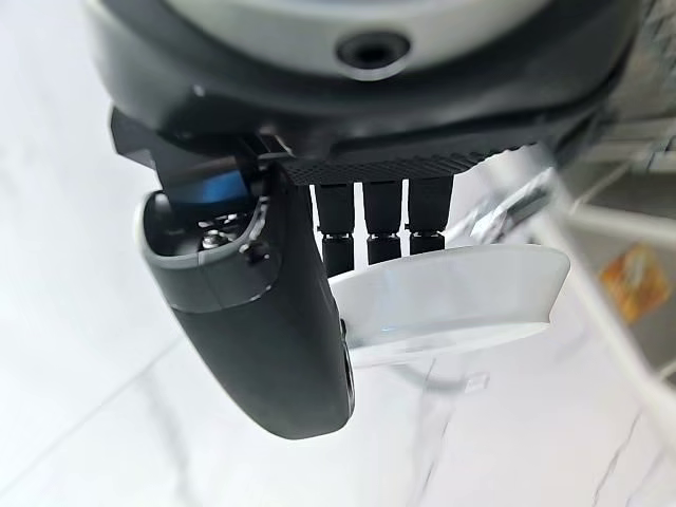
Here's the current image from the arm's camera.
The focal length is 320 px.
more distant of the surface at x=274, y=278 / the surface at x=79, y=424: the surface at x=79, y=424
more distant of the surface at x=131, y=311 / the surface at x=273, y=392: the surface at x=131, y=311
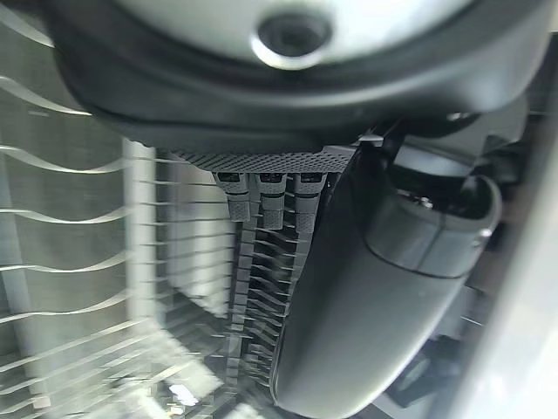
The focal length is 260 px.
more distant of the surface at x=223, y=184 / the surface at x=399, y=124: the surface at x=223, y=184
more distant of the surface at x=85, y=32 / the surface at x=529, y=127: the surface at x=529, y=127
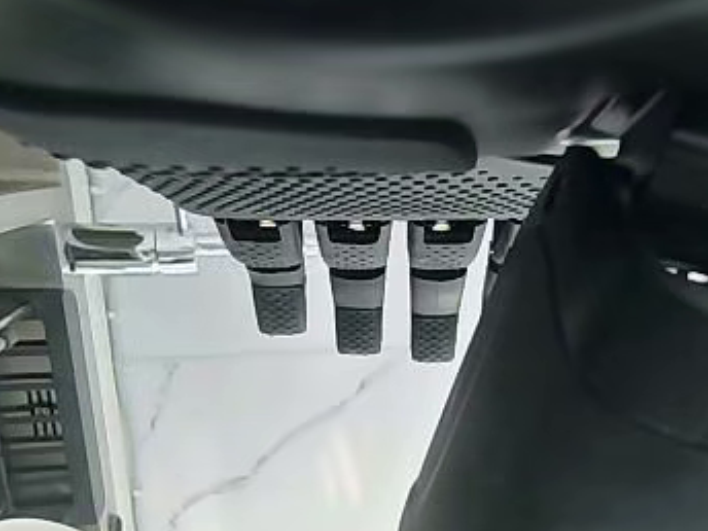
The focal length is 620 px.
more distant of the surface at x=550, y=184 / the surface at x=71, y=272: the surface at x=71, y=272
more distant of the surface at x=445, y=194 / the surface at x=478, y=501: the surface at x=445, y=194
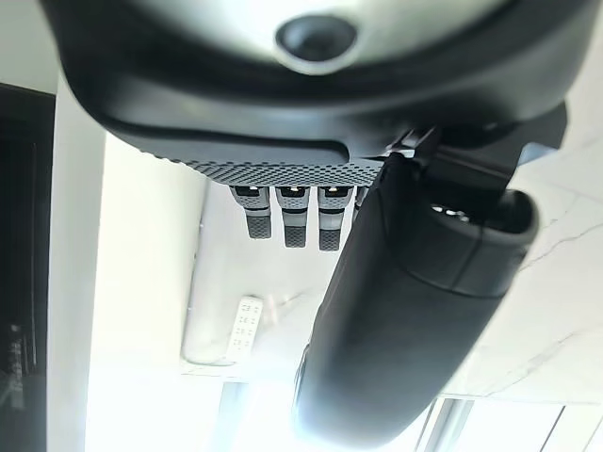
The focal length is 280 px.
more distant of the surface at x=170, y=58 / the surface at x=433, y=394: the surface at x=433, y=394
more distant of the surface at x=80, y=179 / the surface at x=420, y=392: the surface at x=80, y=179
